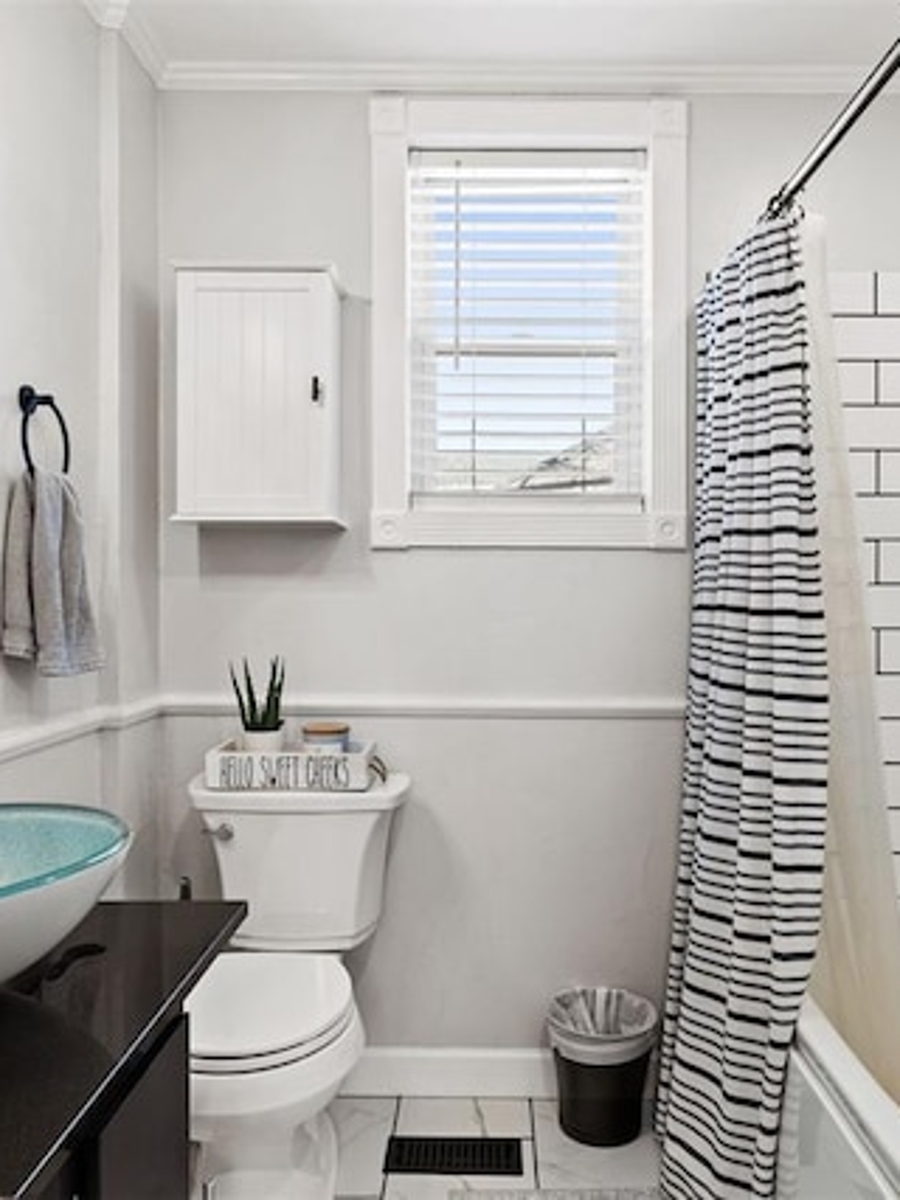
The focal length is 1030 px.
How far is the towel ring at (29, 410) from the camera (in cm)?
188.7
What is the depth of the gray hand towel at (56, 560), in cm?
184.9
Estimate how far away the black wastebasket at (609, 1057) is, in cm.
230.9
